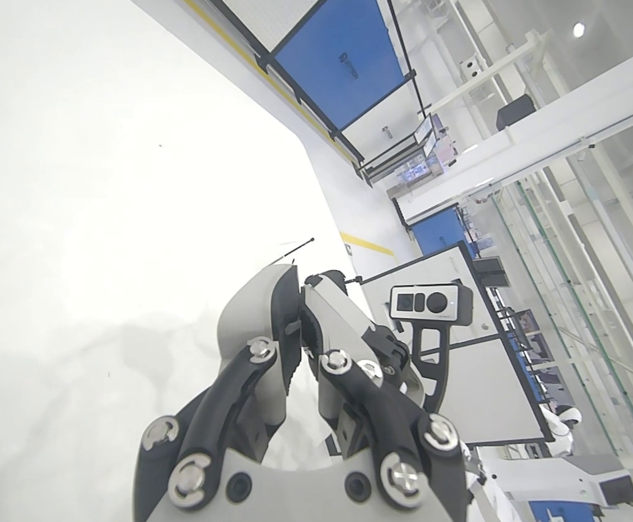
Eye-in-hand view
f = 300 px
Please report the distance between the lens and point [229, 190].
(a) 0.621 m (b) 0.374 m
b
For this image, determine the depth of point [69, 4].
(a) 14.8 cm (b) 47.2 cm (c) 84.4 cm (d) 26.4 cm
d
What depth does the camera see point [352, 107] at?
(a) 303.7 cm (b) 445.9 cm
a
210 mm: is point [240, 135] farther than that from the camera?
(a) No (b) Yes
b
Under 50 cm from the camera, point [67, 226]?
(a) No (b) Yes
b
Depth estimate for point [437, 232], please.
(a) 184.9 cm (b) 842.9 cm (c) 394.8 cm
c
